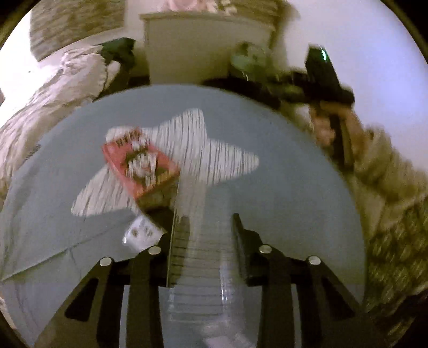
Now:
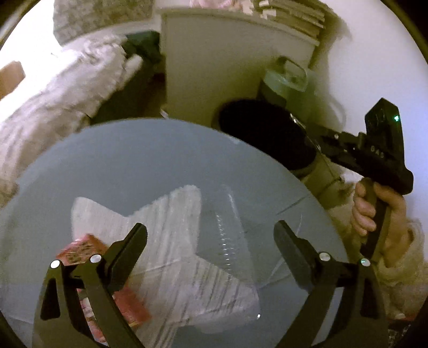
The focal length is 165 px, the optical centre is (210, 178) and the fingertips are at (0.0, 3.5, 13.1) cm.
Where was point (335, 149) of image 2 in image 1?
[282, 87]
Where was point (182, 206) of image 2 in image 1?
[192, 118]
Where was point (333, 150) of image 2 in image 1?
[282, 88]
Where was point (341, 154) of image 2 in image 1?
[285, 87]
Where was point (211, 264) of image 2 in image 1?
[220, 141]
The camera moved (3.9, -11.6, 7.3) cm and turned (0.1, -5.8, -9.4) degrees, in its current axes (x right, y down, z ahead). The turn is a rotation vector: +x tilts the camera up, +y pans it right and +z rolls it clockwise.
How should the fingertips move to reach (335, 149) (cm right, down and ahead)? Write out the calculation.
Same point in image 1: (282, 87)
Lens distortion: too large to triangulate
Depth: about 19.3 cm
Right of the camera: about 18.8 cm
Down from the camera: about -4.4 cm
Offset = (right, down, depth) - fingertips = (18.8, -4.4, 19.3) - (0.0, 3.5, 13.1) = (18.8, -7.9, 6.2) cm
Between the fingers? no
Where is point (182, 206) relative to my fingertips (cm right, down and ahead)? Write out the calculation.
Same point in image 1: (192, 118)
Lens distortion: small
With the camera's turn undone = (192, 118) rotated by (-0.1, 5.8, 9.4) degrees = (219, 118)
Shift in y = 118 - 206 = -88 px
Pixels from centre = 118 - 178 = -60 px
Depth = (focal length * move down - pixels from centre * move ahead) / shift = (165 * (-11.6) - (-60) * 7.3) / (-88) = (-1914 - (-438)) / (-88) = -1476 / (-88) = 16.8 cm
Right of the camera = (x - centre x) * depth / focal length = (182 - 210) * 16.8 / 165 = -2.9 cm
Down from the camera = (y - centre y) * depth / focal length = (206 - 178) * 16.8 / 165 = 2.9 cm
Offset = (right, down, depth) - fingertips = (-2.9, 2.9, 16.8) - (0.0, 3.5, 13.1) = (-2.9, -0.6, 3.7) cm
Between the fingers? no
